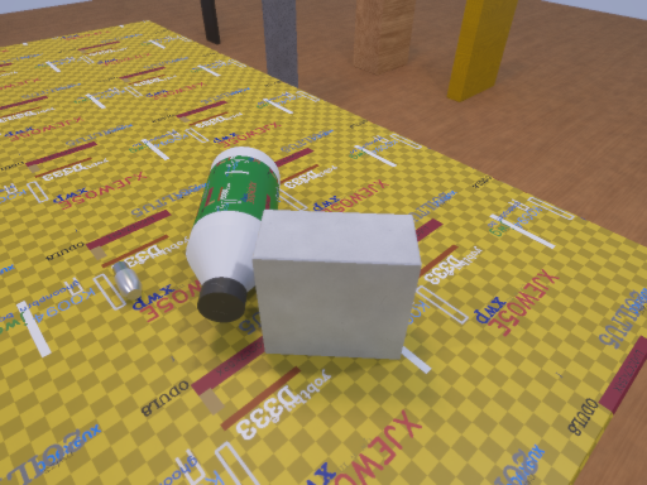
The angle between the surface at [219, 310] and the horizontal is 90 degrees.
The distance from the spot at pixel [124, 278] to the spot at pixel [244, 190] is 10.8 cm.
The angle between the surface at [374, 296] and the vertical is 0 degrees.
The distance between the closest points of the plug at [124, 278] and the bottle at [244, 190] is 4.1 cm.
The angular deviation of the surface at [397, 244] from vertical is 90 degrees.
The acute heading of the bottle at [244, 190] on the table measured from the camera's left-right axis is 88 degrees.
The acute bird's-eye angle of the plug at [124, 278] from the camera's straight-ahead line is 37 degrees.
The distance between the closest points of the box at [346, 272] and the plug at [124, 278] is 9.7 cm.
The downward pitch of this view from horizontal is 42 degrees.
